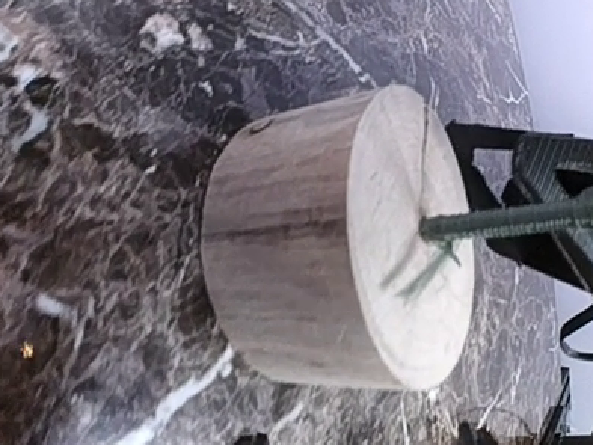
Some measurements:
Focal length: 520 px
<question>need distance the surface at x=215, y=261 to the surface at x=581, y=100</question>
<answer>70.2 centimeters</answer>
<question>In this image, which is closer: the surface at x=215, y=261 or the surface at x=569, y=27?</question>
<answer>the surface at x=215, y=261</answer>
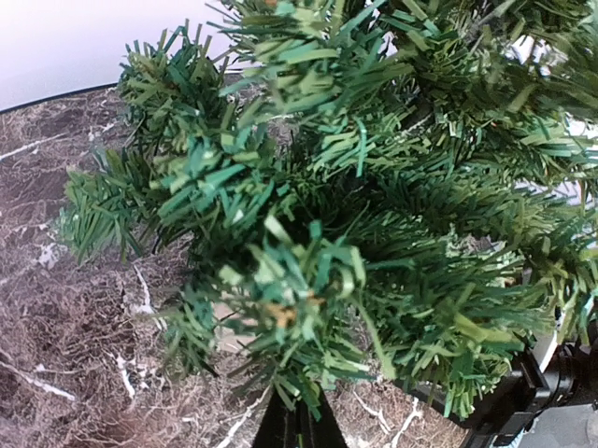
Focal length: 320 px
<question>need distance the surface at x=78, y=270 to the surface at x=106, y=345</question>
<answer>8.0 centimeters</answer>
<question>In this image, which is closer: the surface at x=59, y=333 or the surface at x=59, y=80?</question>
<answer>the surface at x=59, y=333</answer>
